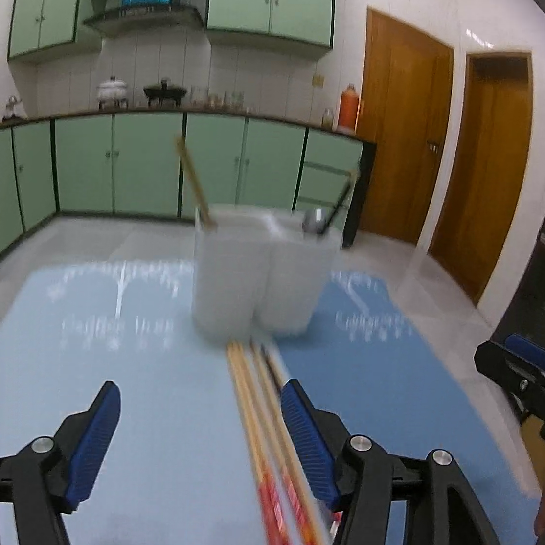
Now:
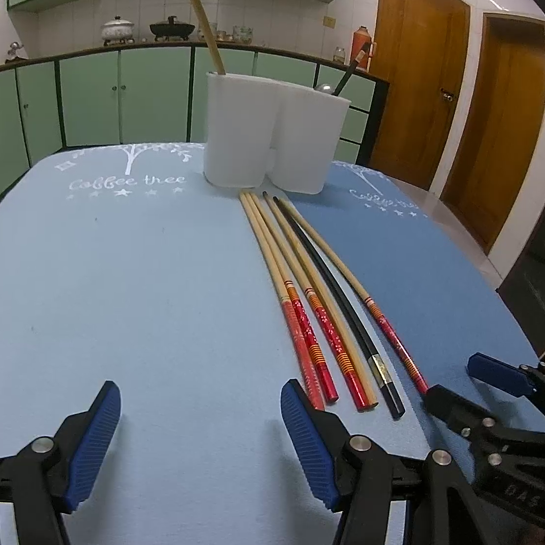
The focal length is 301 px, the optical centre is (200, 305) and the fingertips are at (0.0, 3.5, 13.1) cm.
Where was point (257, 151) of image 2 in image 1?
[244, 299]
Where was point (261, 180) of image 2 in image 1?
[249, 320]
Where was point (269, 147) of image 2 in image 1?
[257, 294]
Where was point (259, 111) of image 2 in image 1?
[247, 268]
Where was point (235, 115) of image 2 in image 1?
[222, 272]
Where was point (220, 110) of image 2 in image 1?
[207, 267]
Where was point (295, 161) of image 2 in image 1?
[283, 302]
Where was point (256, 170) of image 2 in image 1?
[243, 317]
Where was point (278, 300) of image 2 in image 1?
[254, 483]
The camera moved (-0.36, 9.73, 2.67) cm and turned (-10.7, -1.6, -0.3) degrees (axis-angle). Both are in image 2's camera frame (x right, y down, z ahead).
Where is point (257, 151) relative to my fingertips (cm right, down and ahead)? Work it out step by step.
Match in image 1: (244, 299)
Lens distortion: too large to triangulate
Depth by eye ≈ 27.6 cm
Right of the camera ≈ 5.8 cm
Down from the camera ≈ -15.9 cm
Offset = (right, down, depth) − fingertips = (5.8, -15.9, 27.6) − (0.0, 3.5, 13.1) = (5.8, -19.4, 14.5) cm
Is that point where the fingertips would close? no
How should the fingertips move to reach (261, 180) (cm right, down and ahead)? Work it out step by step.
Match in image 1: (249, 320)
Lens distortion: too large to triangulate
Depth by eye ≈ 30.8 cm
Right of the camera ≈ 6.7 cm
Down from the camera ≈ -13.9 cm
Offset = (right, down, depth) − fingertips = (6.7, -13.9, 30.8) − (0.0, 3.5, 13.1) = (6.7, -17.4, 17.7) cm
Is that point where the fingertips would close? no
